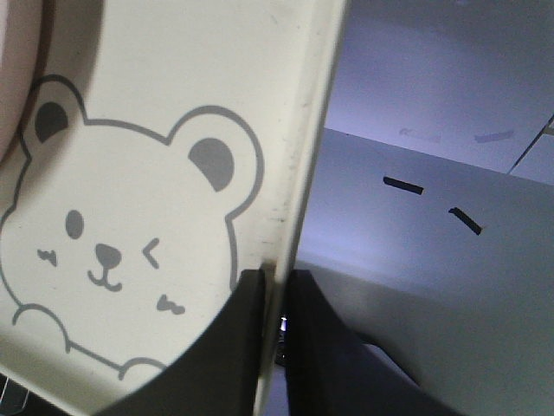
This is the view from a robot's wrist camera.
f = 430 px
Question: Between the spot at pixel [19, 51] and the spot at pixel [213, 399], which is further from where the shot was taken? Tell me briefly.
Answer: Probably the spot at pixel [19, 51].

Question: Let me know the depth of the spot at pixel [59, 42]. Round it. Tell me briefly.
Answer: Close to 6 inches.

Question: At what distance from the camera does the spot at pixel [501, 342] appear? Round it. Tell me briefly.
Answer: Around 38 inches.

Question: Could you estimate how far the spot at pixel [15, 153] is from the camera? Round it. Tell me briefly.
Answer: Depth: 6 inches.

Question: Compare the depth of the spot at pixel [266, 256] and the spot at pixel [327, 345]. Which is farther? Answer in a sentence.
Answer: The spot at pixel [266, 256] is further.

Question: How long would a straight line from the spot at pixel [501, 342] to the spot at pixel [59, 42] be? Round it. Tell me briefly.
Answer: Straight line: 42 inches.

